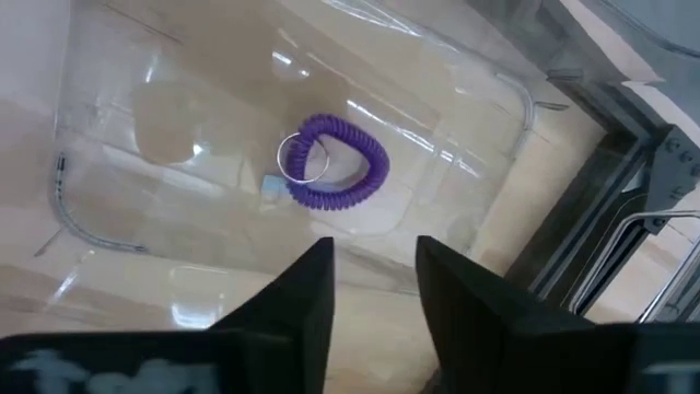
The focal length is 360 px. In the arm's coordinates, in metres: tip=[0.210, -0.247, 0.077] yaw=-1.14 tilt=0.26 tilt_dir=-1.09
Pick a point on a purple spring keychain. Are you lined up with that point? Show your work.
Purple spring keychain: at (336, 164)
Going straight down, the gripper lands at: (326, 175)
Offset right in the image ≈ 0.006 m
Offset up in the image ≈ 0.006 m
Image right, in the arm's axes = (cos(yaw), sin(yaw)) = (cos(-1.14), sin(-1.14)) = (0.418, -0.909)
Image up, in the arm's axes = (-sin(yaw), cos(yaw)) = (0.909, 0.418)
Move = offset right * image right + offset up * image up = 0.006 * (0.418, -0.909) + 0.006 * (0.909, 0.418) = (0.008, -0.003) m
Goal = tip + move = (0.210, -0.247) + (0.008, -0.003) = (0.218, -0.250) m
Distance to move = sqrt(0.008^2 + (-0.003)^2) = 0.009 m
Lined up (within 0.02 m)? 0.009 < 0.02, so yes
